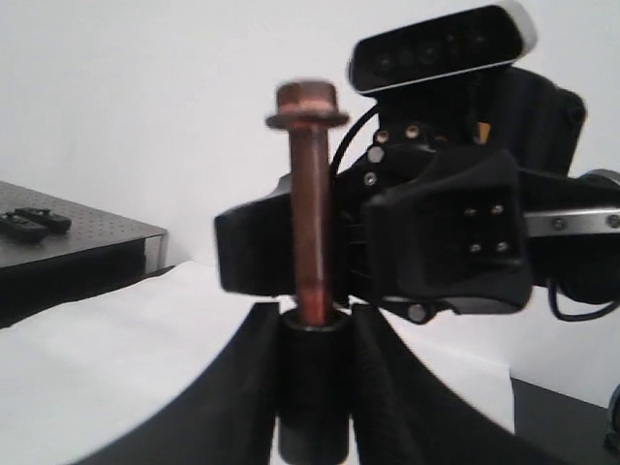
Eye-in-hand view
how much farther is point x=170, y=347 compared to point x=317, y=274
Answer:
approximately 476 millimetres
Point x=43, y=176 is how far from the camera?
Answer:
approximately 923 millimetres
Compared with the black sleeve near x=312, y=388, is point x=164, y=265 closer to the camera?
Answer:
no
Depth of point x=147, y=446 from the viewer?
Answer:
approximately 62 millimetres
